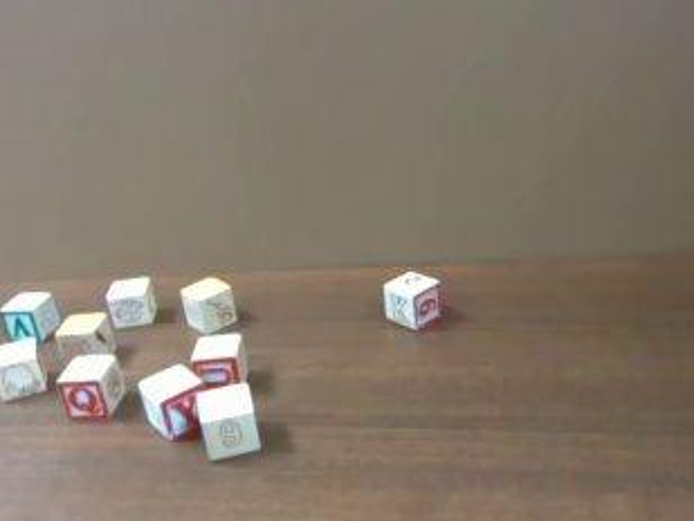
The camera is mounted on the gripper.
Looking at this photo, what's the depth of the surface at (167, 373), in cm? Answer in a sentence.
Measured from the camera, the surface at (167, 373) is 45.0 centimetres away.

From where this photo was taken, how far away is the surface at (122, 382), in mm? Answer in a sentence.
The surface at (122, 382) lies at roughly 491 millimetres from the camera.

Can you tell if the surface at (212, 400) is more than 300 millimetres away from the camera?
Yes.

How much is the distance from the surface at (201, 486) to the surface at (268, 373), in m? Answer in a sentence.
The surface at (201, 486) and the surface at (268, 373) sit about 0.116 metres from each other.

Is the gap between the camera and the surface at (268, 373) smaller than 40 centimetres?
No.

